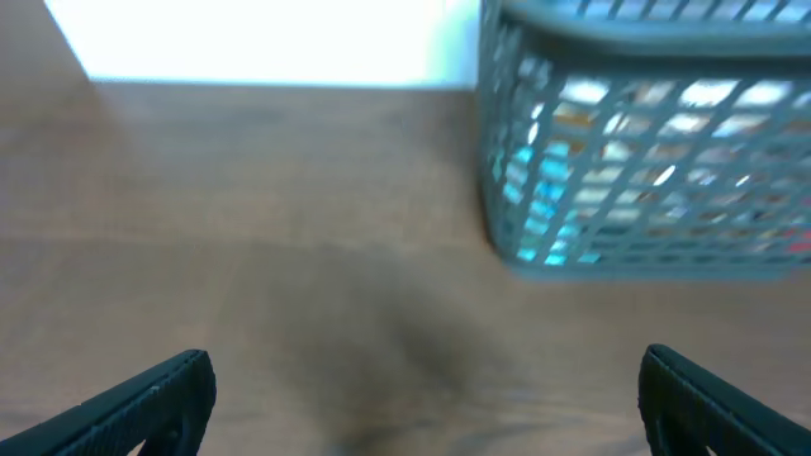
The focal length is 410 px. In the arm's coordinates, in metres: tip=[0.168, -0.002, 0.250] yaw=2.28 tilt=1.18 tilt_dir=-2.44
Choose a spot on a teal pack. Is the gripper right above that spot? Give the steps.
Teal pack: at (539, 190)
Where the gripper would land: below the picture
Offset right in the picture ≈ 0.107 m
Offset up in the picture ≈ 0.201 m
Picture right, in the arm's axes = (cos(yaw), sin(yaw)) = (cos(2.28), sin(2.28)) = (-0.651, 0.759)
Picture up, in the arm's axes = (-sin(yaw), cos(yaw)) = (-0.759, -0.651)
Move = offset right · picture right + offset up · picture up = 0.107 · (-0.651, 0.759) + 0.201 · (-0.759, -0.651) = (-0.222, -0.050) m
Target = tip + move = (0.168, -0.002) + (-0.222, -0.050) = (-0.054, -0.052) m
Distance to move = √((-0.222)² + (-0.050)²) = 0.228 m
Lined up (within 0.02 m)? 0.228 ≥ 0.02, so no
